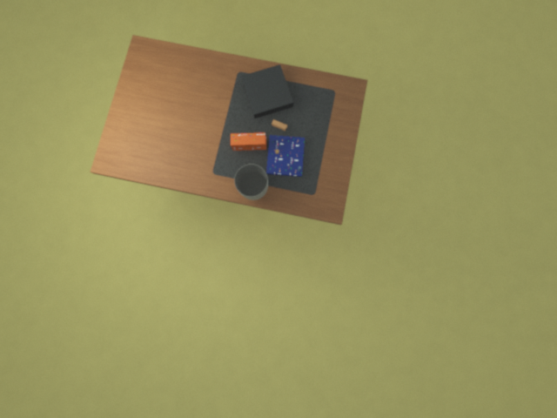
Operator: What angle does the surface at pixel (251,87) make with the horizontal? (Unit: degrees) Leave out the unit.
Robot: 0
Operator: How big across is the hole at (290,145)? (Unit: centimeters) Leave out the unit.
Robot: 5.4
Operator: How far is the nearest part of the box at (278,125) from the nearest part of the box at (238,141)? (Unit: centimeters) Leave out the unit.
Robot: 5.6
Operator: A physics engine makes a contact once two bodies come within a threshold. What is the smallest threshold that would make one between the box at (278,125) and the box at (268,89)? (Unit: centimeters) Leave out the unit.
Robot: 3.1
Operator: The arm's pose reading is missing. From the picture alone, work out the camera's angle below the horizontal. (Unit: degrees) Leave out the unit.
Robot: 82
